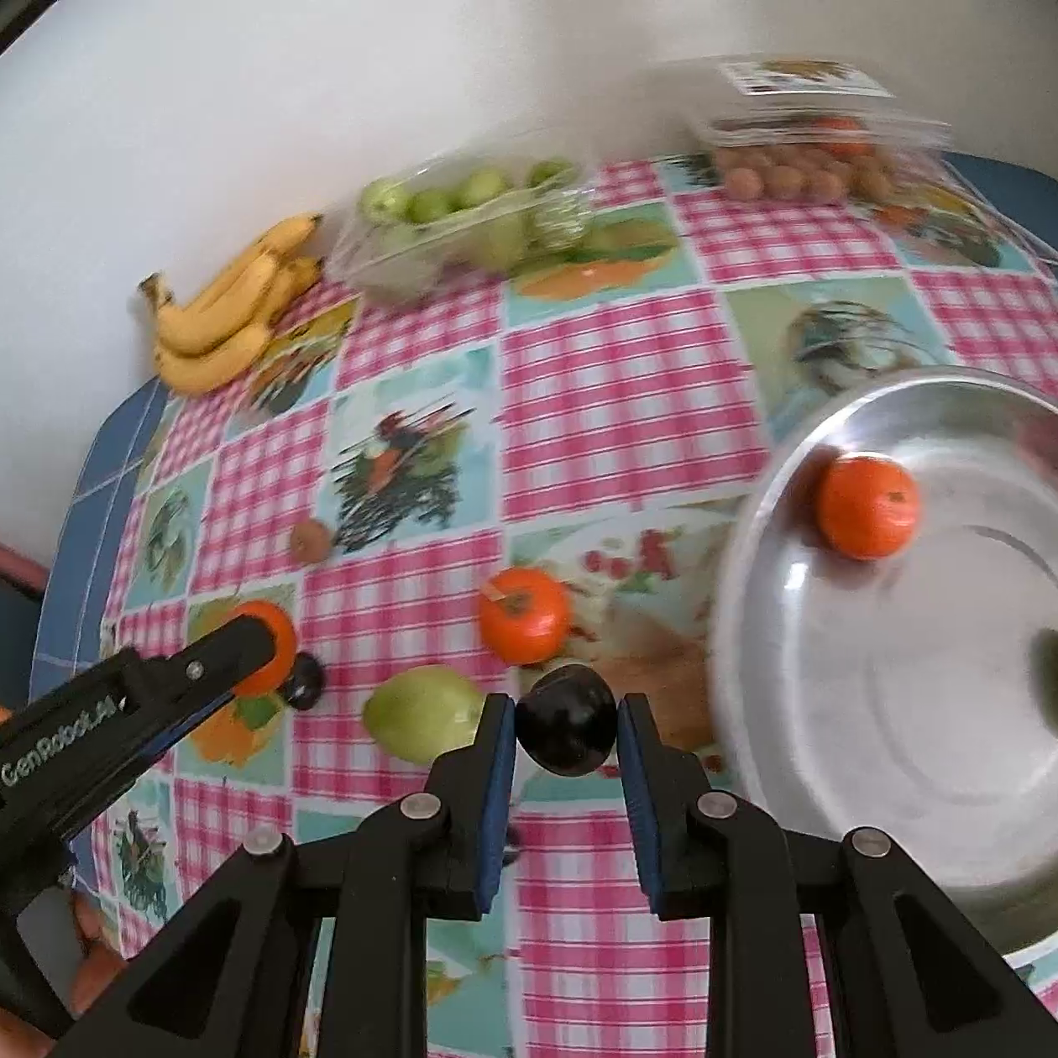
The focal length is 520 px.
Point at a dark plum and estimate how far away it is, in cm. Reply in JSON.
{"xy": [567, 717], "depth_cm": 11.3}
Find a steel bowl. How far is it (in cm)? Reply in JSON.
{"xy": [805, 697], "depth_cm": 16.7}
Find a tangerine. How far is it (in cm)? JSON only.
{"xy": [869, 505], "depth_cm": 15.2}
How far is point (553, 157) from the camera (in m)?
0.280
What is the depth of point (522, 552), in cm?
22.3
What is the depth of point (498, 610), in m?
0.183
